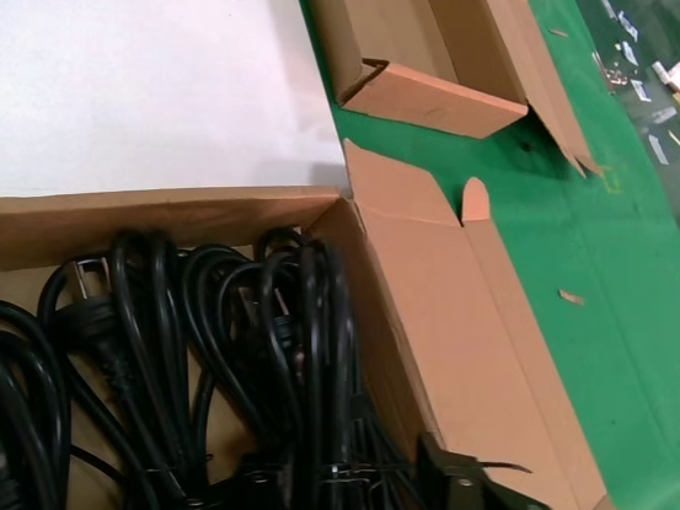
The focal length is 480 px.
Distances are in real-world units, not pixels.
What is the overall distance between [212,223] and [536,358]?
11.46 inches

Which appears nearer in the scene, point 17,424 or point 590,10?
point 17,424

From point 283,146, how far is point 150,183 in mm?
92

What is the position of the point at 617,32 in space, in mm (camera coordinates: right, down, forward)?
(1832, -1469, 3203)

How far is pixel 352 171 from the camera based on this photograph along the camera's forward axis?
27.6 centimetres

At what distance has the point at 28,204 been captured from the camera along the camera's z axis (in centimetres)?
15.8

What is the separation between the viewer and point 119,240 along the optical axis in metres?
0.189

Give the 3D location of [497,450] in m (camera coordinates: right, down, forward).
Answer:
(0.100, 0.124, 0.303)

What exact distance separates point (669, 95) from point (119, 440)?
407.2 cm

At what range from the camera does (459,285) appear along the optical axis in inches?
13.80

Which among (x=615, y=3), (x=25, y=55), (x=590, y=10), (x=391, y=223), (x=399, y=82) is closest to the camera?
(x=25, y=55)

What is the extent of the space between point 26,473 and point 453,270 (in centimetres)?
27.9

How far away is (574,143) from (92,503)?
600mm

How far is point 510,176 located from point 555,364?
0.606 feet

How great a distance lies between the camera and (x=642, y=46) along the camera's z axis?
339.2 cm

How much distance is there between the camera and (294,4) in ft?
1.202

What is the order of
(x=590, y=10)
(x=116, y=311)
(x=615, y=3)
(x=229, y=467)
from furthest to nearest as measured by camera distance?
1. (x=615, y=3)
2. (x=590, y=10)
3. (x=229, y=467)
4. (x=116, y=311)

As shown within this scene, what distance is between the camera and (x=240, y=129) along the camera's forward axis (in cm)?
29.0

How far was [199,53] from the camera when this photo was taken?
295 mm

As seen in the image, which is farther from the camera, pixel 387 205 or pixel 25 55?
pixel 387 205

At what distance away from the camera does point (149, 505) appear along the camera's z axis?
0.172 m

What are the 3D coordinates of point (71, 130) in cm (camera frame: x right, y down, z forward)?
(-12.9, -6.0, 23.0)

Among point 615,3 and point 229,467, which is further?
point 615,3
